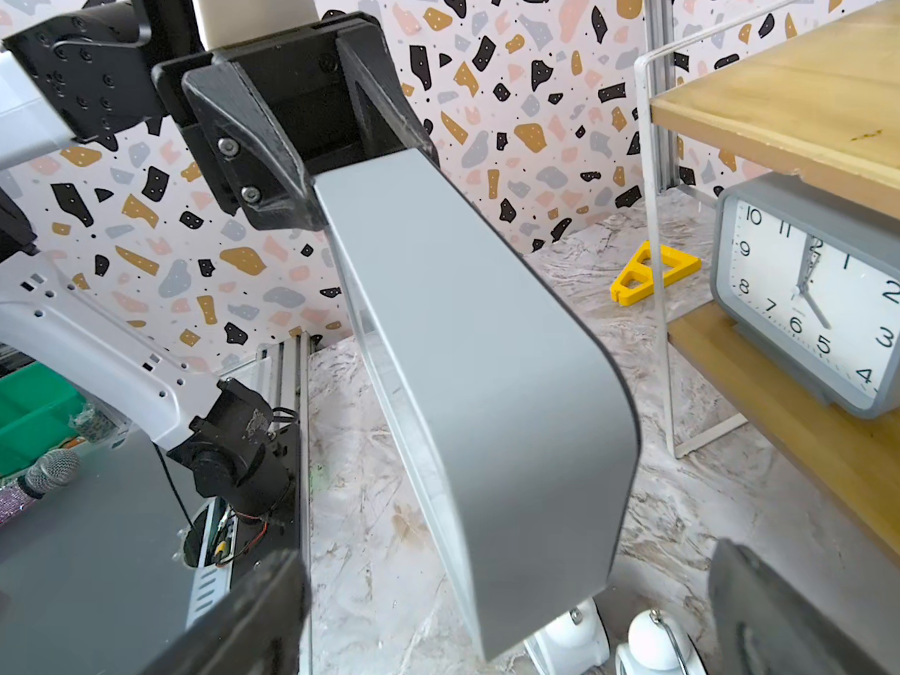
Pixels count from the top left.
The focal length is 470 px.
Operator: How far forward of the tool tip is the grey clock, along the tool axis?
Robot: 7.3 inches
Operator: I need to line up with the grey clock. How far sideways?
Robot: 7.5 inches right
